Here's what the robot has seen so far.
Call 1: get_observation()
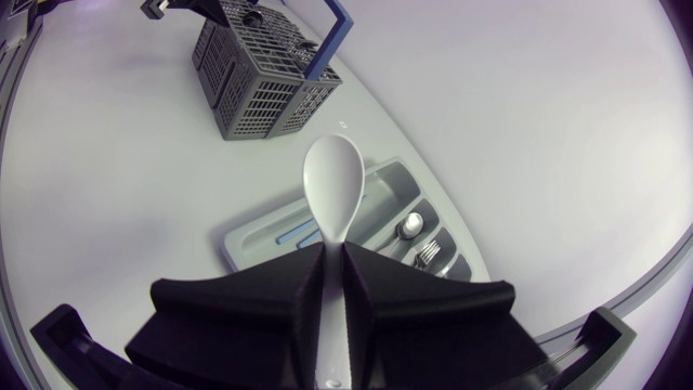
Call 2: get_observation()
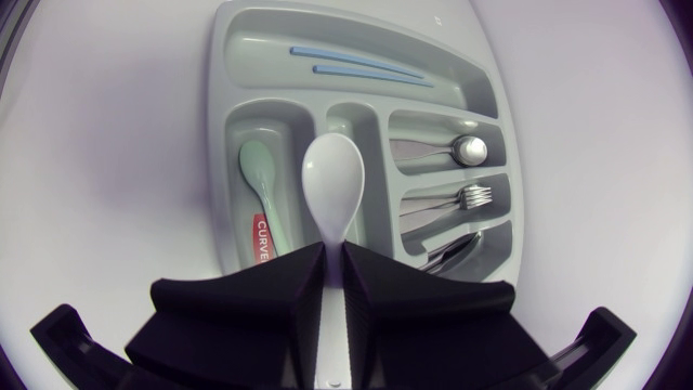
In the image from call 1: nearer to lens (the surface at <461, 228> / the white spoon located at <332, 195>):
The white spoon located at <332, 195>
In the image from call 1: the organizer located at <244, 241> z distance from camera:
0.22 m
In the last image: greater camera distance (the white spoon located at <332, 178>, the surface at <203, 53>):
The surface at <203, 53>
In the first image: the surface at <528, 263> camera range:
0.57 m
